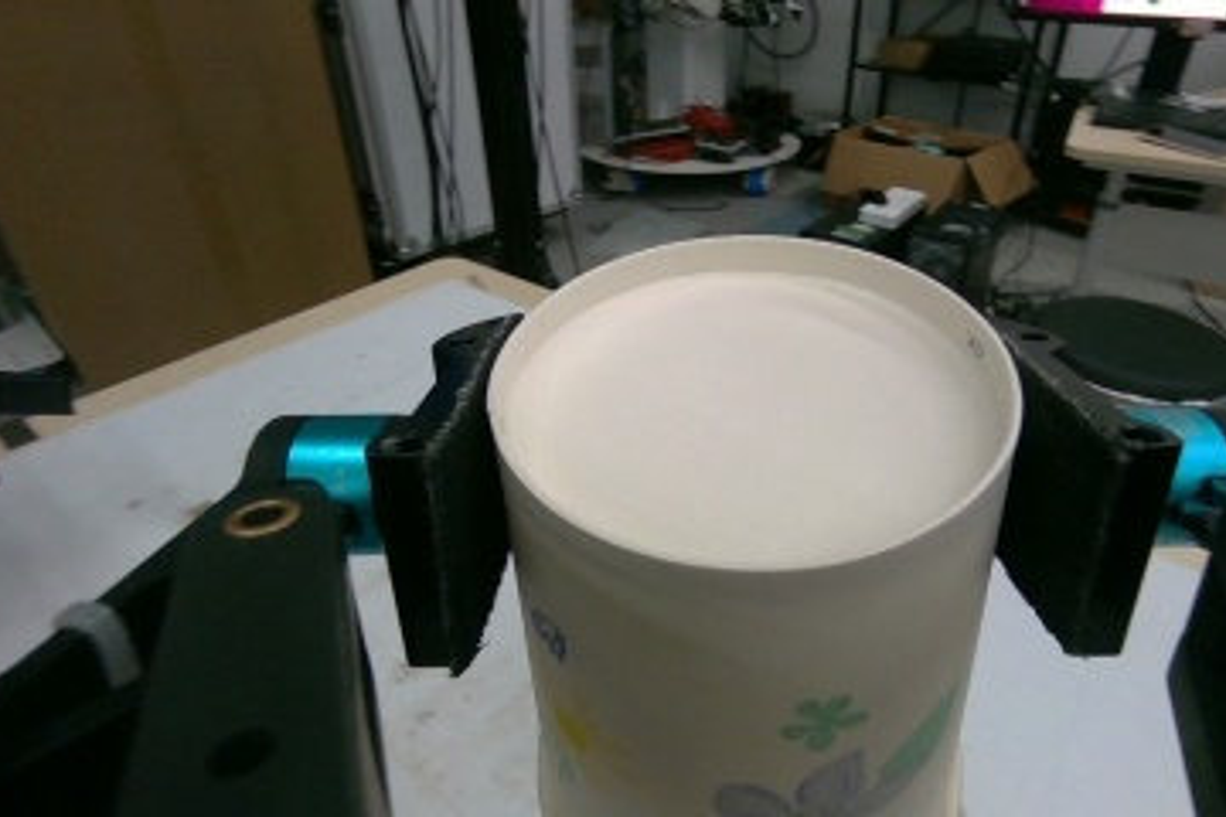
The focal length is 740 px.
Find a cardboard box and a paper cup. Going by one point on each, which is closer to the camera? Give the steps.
Cardboard box: at (979, 175), depth ~ 255.3 cm
Paper cup: at (757, 399), depth ~ 8.3 cm
Compare the depths: 8.3 < 255.3
Closer to the camera: paper cup
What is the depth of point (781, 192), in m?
3.126
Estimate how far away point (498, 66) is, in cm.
138.6
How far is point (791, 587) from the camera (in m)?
0.066
